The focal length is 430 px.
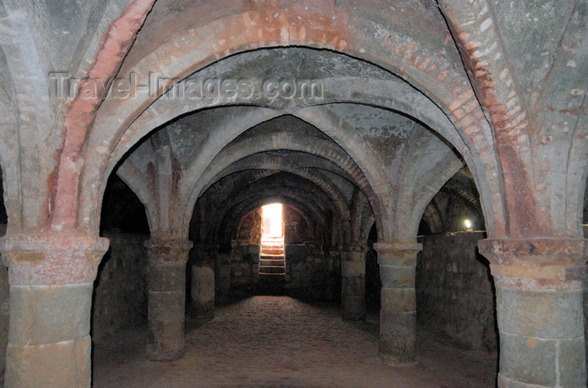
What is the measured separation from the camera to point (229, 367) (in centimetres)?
645

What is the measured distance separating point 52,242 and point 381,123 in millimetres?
4496

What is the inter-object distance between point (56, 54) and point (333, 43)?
208cm

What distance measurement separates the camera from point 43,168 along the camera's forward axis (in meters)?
3.13

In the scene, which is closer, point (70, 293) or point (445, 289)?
point (70, 293)

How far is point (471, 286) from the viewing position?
7.79 m

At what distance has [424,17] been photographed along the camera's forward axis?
330 cm

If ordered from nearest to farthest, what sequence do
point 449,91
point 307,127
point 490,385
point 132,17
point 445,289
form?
point 132,17 < point 449,91 < point 490,385 < point 307,127 < point 445,289

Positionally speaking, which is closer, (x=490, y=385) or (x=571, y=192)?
(x=571, y=192)

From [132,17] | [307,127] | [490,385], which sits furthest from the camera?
[307,127]

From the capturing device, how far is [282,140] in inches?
284

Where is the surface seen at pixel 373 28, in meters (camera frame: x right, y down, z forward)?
(0.64, -1.33, 3.46)

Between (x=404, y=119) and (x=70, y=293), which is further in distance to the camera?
(x=404, y=119)

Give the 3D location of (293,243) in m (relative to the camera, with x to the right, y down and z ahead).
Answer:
(-0.02, 2.01, 17.52)

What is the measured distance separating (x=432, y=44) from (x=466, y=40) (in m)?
0.55

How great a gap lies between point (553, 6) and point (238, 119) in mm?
4028

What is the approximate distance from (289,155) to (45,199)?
6.29m

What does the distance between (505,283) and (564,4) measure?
1.98 metres

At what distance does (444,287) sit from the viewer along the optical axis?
8.84 m

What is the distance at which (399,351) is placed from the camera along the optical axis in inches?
257

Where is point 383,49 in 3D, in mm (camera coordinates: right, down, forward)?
(732, -1186, 3510)

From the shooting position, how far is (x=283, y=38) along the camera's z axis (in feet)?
11.6

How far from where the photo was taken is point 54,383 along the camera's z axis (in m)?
3.06
